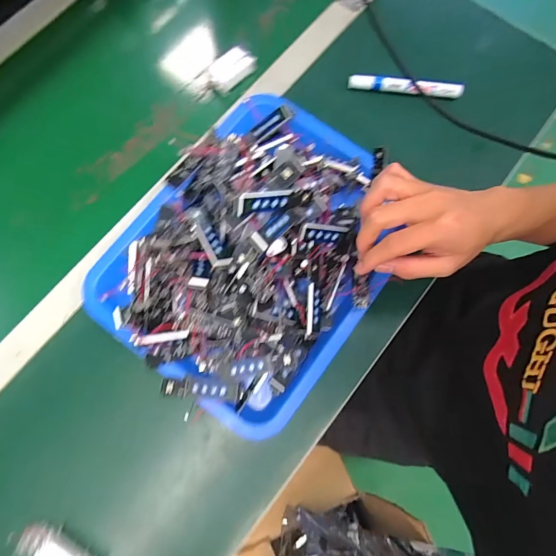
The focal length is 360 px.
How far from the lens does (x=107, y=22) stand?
643mm

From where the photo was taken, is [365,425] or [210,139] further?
[365,425]

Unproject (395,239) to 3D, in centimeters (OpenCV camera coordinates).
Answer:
(9.8, -3.2, 29.9)

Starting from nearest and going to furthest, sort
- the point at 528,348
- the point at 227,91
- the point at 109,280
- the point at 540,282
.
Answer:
the point at 528,348
the point at 540,282
the point at 109,280
the point at 227,91

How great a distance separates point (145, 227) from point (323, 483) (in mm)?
564

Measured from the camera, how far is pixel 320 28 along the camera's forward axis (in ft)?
1.678

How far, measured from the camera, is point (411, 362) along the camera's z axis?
507 millimetres

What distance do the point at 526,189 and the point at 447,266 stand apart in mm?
116

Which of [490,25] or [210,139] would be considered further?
[490,25]

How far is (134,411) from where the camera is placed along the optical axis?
554mm

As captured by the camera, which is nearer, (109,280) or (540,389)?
(540,389)

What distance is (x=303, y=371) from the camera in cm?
37.9

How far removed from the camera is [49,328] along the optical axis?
0.408m

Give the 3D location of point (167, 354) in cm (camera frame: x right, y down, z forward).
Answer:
(-11.3, 7.8, 36.6)

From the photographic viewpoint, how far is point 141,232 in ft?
1.328

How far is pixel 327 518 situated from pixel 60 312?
0.522 meters

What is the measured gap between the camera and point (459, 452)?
14.72 inches

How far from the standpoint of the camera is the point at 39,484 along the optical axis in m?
0.453

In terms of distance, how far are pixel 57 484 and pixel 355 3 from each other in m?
0.770

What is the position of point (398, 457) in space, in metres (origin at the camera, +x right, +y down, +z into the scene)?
(0.180, 0.268, 0.537)

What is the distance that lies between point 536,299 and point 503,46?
15.29 inches

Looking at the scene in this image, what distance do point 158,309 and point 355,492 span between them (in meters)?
0.533

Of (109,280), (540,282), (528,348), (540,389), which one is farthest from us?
(109,280)
